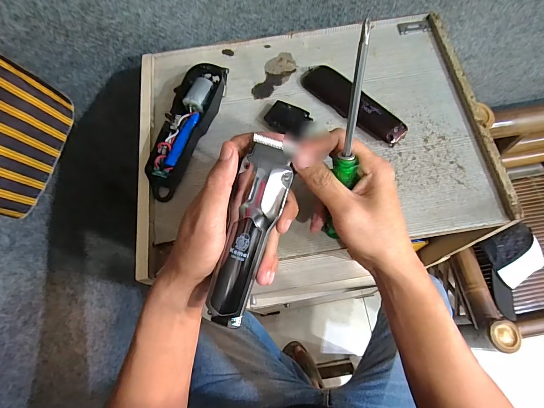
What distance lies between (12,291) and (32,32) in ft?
1.146

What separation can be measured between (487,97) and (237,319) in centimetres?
71.3

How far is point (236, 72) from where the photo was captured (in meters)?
0.426

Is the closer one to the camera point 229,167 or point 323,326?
point 229,167

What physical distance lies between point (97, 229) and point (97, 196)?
6.7 centimetres

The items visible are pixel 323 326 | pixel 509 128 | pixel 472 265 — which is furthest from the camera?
pixel 323 326

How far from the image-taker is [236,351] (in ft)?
2.005

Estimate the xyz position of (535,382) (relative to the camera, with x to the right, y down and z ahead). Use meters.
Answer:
(0.978, 0.663, 1.115)

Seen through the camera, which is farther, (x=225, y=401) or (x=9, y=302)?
(x=225, y=401)

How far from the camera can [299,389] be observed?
573 millimetres

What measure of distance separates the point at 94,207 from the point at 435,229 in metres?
0.628

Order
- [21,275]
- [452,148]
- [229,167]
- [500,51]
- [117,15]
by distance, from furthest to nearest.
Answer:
[500,51], [21,275], [117,15], [452,148], [229,167]

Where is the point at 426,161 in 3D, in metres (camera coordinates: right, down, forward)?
(0.176, -0.048, 0.351)

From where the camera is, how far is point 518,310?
82.3cm

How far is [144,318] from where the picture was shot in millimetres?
304

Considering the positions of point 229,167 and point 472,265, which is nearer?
point 229,167

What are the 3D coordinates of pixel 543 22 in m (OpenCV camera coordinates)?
(0.458, -0.306, 0.505)

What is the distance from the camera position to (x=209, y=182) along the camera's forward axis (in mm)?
261

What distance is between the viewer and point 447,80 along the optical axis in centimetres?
38.4

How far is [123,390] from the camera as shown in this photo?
1.017 feet

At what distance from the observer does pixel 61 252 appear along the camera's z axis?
59.9cm

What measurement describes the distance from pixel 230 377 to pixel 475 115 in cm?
56.5

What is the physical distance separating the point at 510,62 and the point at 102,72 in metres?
0.722
